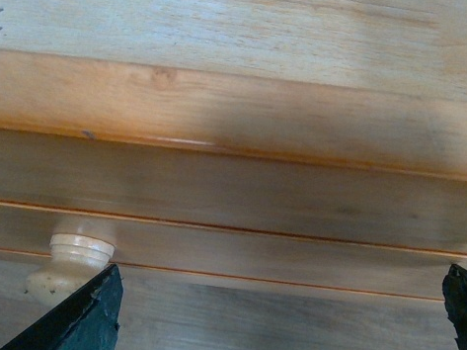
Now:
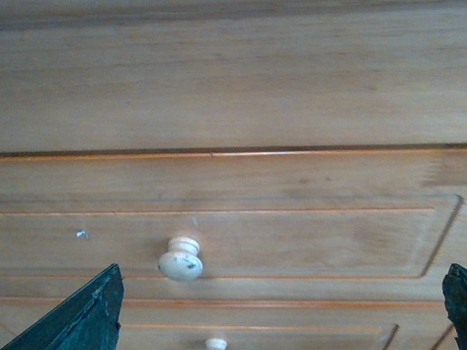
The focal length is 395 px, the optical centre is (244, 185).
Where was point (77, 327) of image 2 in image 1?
on the gripper
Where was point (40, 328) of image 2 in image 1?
on the gripper
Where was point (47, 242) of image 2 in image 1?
out of view
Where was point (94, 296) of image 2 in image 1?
on the gripper
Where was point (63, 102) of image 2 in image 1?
out of view
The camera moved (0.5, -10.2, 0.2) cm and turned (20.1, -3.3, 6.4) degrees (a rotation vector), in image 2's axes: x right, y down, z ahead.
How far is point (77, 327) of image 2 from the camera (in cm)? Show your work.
Same point in image 1: it moves with the camera, so can't triangulate
Depth ≈ 7.6 cm
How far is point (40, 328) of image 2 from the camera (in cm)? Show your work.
Same point in image 1: it moves with the camera, so can't triangulate
Depth ≈ 7.4 cm
